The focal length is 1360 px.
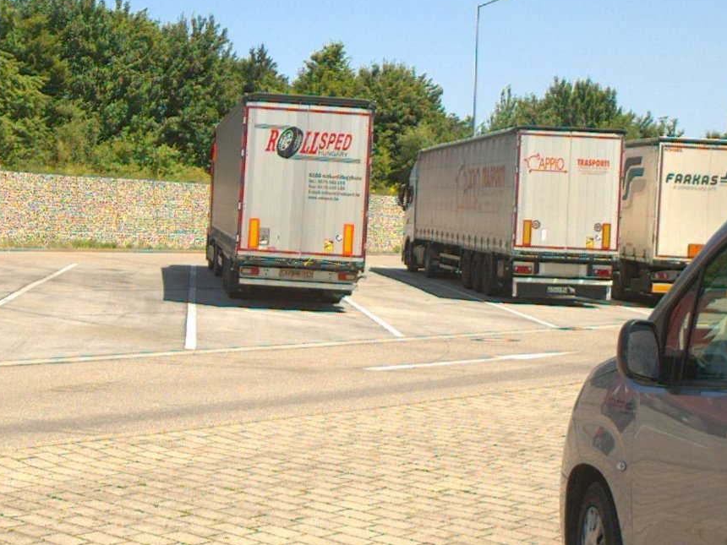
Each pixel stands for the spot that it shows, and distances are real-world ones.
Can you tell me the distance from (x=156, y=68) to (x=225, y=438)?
50.8 m

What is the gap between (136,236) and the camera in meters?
52.9

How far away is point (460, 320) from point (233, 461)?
18175 millimetres

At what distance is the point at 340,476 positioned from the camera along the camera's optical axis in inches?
323

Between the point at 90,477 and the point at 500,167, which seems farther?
the point at 500,167

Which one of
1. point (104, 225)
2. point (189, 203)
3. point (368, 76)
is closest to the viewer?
point (104, 225)

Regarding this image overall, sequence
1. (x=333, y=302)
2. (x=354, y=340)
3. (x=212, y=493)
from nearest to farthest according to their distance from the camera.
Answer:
1. (x=212, y=493)
2. (x=354, y=340)
3. (x=333, y=302)

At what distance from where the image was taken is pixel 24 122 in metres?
51.4

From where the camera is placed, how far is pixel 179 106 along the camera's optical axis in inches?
2368

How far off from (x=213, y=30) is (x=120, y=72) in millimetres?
6943

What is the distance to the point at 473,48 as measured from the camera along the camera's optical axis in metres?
69.8

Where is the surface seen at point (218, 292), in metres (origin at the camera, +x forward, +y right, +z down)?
(30.19, -3.21, 0.43)

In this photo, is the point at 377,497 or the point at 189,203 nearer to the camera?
the point at 377,497

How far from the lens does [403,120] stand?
2830 inches

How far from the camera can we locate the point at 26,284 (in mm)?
29445

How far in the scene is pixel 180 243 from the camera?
54766mm

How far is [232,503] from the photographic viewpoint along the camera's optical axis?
23.8 ft

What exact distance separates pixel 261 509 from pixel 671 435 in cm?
284

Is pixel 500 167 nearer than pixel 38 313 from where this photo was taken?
No

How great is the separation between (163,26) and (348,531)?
5671 centimetres

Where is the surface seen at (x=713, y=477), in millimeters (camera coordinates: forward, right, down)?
(4414, 1085, 610)

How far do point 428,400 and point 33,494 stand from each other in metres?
5.16

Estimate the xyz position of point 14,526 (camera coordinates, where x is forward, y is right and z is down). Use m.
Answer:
(6.44, -1.67, 1.17)
